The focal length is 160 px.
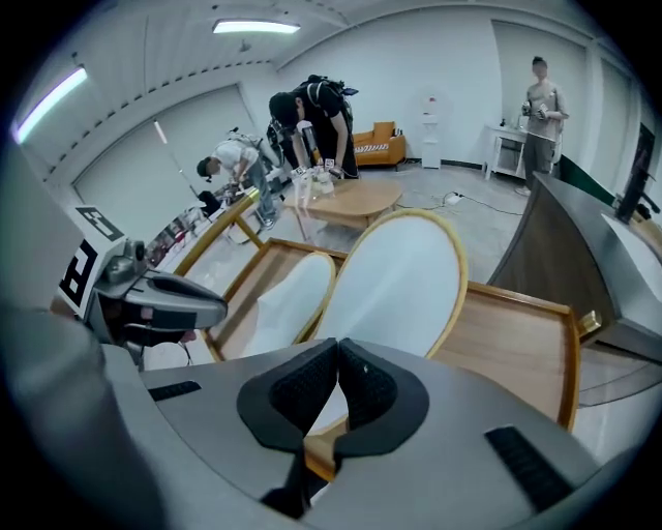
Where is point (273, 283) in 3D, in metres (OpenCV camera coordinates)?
(-0.138, 0.040, 0.315)

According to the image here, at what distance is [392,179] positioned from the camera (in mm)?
2077

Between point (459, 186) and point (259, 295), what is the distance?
2.343 m

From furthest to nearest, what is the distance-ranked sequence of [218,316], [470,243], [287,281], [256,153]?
[256,153] > [470,243] > [287,281] > [218,316]

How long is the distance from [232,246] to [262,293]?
2.343m

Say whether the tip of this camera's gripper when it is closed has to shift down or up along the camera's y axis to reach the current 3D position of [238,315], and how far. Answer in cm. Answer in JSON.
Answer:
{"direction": "down", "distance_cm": 5.5}

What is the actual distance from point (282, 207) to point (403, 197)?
6.032 feet

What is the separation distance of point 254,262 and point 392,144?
275.3 centimetres

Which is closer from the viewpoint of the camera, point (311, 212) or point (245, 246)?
point (311, 212)

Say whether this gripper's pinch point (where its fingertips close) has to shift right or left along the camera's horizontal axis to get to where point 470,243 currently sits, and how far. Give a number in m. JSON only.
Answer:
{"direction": "right", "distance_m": 1.031}

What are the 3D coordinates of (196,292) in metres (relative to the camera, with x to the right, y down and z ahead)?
(-0.167, 0.033, 0.144)

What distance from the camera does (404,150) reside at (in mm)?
2306

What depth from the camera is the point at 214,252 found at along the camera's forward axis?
222.3 cm

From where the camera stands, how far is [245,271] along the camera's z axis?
0.353m

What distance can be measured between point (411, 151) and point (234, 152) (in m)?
2.762

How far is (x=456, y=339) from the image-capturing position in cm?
15.5

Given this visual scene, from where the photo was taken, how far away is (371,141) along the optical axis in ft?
7.921

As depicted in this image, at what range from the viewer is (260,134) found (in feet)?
8.431

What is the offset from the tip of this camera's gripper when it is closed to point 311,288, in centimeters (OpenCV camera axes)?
(-3.7, -1.4, 14.5)

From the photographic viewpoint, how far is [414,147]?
7.303ft

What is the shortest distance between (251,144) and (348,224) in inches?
65.87

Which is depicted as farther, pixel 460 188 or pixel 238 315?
pixel 460 188

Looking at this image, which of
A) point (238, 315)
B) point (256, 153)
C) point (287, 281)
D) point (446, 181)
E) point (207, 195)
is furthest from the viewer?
point (207, 195)

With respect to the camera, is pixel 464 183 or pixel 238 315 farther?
pixel 464 183

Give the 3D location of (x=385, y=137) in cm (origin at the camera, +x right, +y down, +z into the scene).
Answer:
(80.1, -220.1, 221.5)

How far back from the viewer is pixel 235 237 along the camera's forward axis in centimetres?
208.7

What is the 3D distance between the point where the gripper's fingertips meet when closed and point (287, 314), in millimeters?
135
